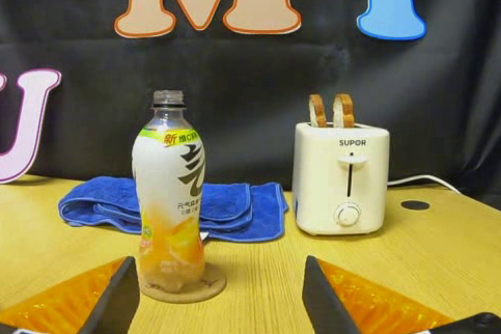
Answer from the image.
Between the white toaster and the bottle, which is at greater depth?
white toaster
Give me the width of the bottle, please. (in meters) Roughly is fine.
0.05
Say how far the round coaster at (207, 286) is from the bottle at (166, 149). (in meters) Roughly is fine.
0.16
